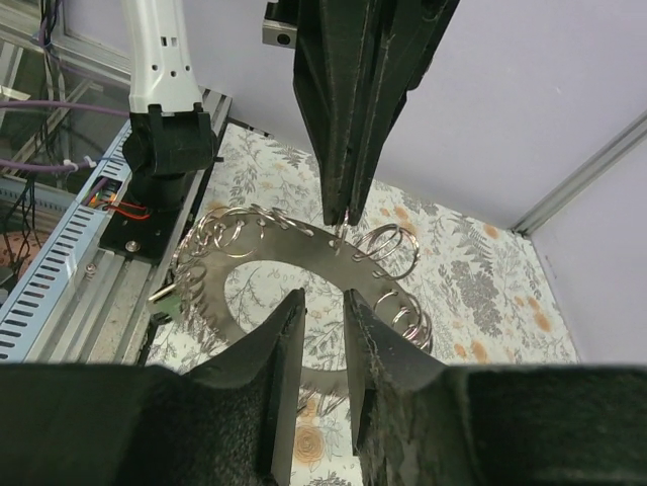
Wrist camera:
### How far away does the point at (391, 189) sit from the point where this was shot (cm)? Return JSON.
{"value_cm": 78.1}

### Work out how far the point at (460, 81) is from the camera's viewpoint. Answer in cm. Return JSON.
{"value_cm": 69.8}

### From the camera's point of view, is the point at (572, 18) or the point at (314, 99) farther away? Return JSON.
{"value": "point at (572, 18)"}

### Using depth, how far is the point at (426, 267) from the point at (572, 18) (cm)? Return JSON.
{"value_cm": 45.5}

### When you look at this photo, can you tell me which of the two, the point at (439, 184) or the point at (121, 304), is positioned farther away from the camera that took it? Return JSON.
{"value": "point at (439, 184)"}

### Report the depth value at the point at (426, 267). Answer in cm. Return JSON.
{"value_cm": 68.0}

